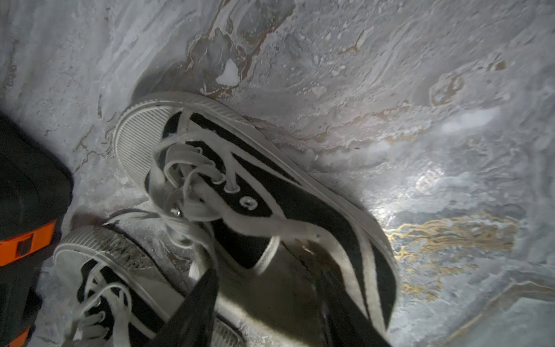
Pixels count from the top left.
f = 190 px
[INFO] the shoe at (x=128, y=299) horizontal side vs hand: Left.
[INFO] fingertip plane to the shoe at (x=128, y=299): 1.9 inches.
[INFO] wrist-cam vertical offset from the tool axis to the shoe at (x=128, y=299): Down by 3.8 inches.
